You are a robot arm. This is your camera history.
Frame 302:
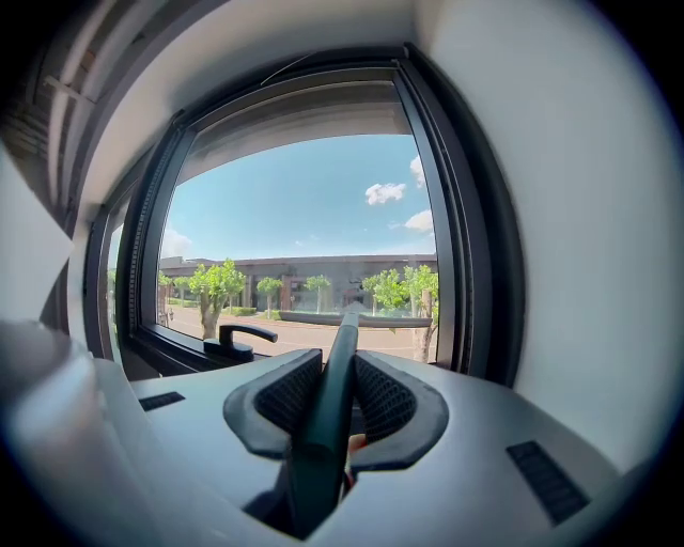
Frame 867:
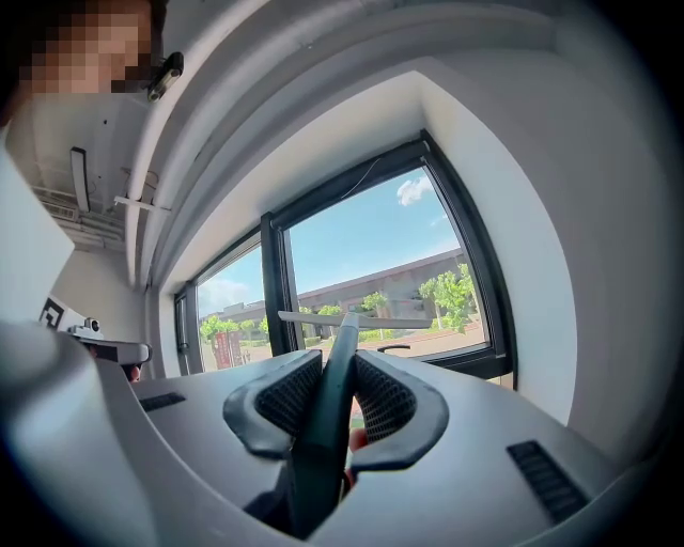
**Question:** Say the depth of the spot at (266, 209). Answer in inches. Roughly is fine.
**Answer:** About 34 in

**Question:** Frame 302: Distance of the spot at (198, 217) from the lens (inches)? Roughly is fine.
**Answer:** About 14 in

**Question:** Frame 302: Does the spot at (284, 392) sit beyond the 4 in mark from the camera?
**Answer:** No

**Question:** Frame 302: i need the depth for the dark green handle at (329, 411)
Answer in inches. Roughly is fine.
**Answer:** About 3 in

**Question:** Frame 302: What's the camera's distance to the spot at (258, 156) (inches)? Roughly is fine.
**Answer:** About 14 in

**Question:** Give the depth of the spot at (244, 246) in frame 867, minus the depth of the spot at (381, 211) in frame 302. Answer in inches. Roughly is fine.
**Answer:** 32 in

